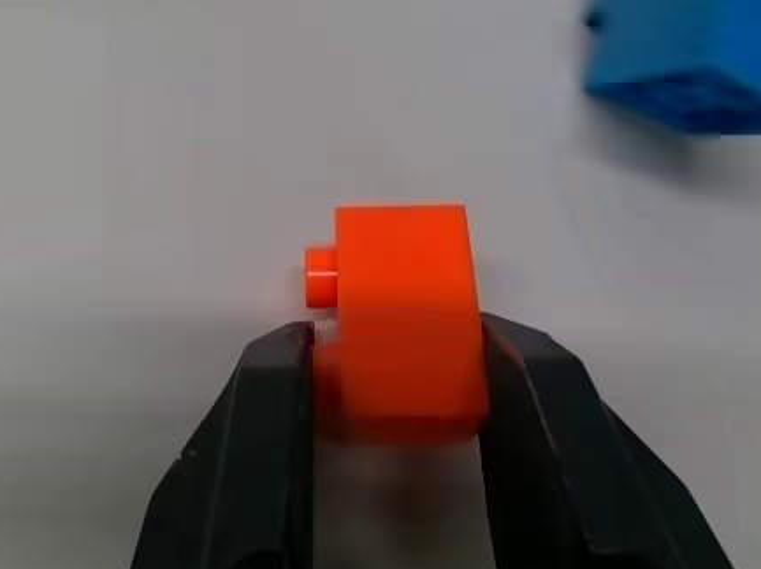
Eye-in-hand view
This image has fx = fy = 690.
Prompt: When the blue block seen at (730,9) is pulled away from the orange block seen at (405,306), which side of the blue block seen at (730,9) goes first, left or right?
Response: Right

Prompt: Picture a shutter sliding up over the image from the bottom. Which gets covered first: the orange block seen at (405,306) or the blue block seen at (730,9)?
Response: The orange block

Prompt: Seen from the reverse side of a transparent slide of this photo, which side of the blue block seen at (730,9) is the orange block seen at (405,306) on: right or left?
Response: Right

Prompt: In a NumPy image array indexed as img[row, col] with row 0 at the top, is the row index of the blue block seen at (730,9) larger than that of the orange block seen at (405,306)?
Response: No

